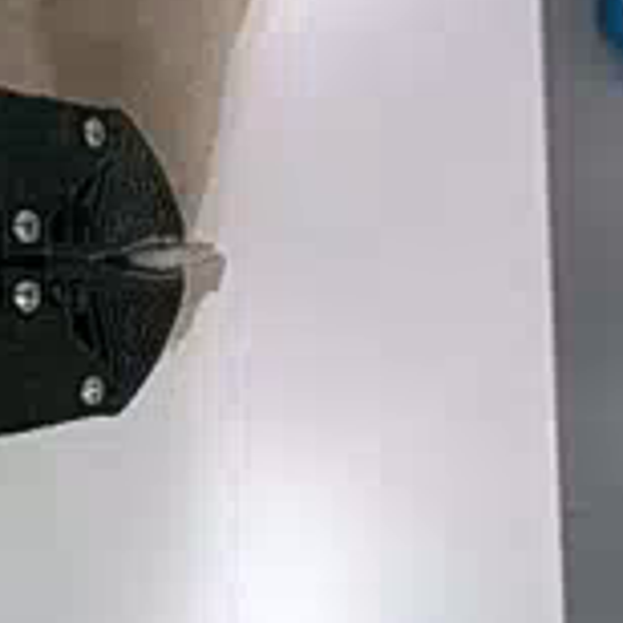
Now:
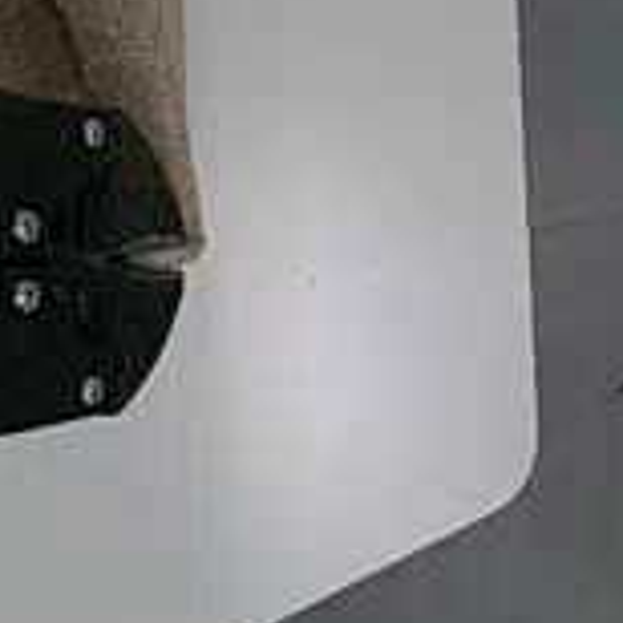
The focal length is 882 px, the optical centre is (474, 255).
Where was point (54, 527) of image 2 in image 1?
out of view
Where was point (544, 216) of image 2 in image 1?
hidden
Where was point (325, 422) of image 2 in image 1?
out of view
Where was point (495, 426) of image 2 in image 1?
out of view
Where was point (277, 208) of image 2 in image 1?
out of view
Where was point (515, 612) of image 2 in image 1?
out of view
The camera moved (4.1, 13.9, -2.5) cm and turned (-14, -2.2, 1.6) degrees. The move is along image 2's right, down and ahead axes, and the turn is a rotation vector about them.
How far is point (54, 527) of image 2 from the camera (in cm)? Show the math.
Same point in image 1: out of view, so can't triangulate
Depth ≈ 33.6 cm
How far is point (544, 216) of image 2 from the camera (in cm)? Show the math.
Same point in image 1: hidden, so can't triangulate
Depth ≈ 182.3 cm
